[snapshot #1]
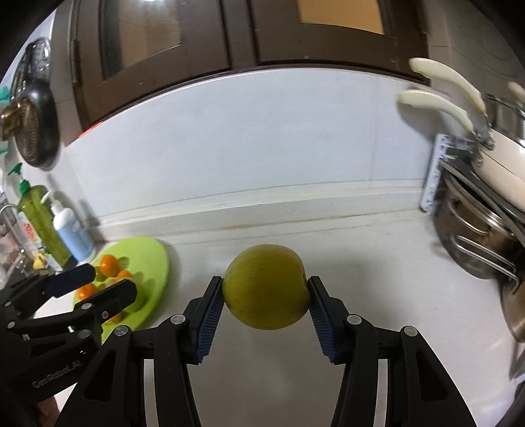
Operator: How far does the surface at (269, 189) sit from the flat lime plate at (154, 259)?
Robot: 22.4 centimeters
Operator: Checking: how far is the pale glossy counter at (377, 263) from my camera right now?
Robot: 26.0 centimeters
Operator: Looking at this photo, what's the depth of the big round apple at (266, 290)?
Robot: 9.7 centimeters
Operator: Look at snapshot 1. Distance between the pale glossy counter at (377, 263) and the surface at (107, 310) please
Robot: 36.2 centimeters
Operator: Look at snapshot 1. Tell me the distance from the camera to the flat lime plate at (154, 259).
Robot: 29.6 centimeters
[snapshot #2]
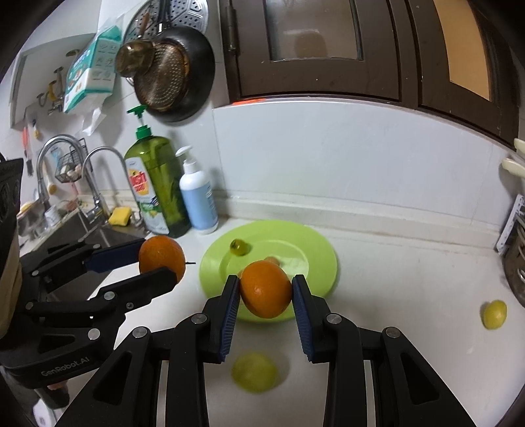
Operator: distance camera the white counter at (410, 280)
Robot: 27.1 centimeters
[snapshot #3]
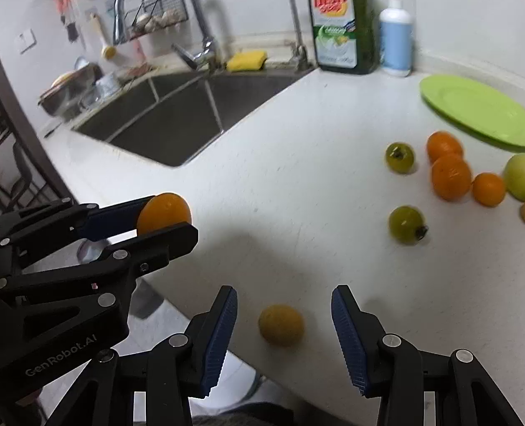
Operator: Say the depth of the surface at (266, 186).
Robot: 25.0 centimeters
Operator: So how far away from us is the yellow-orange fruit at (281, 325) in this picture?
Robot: 14.2 centimeters
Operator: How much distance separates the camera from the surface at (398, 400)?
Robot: 4.6 centimeters
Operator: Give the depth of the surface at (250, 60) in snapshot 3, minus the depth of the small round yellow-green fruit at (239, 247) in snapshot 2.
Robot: 21.1 centimeters
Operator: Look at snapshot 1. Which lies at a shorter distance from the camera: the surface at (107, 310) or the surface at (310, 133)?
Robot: the surface at (107, 310)
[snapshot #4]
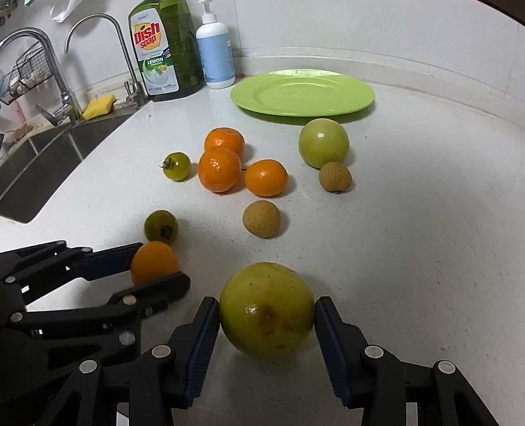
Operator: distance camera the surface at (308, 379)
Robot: 12.1 centimeters
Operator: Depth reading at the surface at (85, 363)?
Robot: 5.9 centimeters
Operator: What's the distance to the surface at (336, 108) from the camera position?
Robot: 32.7 centimeters
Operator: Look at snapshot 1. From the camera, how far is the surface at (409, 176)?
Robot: 30.8 centimeters
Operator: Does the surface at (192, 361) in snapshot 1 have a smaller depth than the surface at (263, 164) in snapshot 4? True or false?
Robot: true
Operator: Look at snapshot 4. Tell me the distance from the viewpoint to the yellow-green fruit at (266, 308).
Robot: 10.0 centimeters
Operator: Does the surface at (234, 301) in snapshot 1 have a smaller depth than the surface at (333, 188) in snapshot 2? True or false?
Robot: true
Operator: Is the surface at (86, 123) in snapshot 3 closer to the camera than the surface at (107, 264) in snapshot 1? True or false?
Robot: false
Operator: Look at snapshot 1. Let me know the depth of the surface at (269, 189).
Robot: 33.1 centimeters
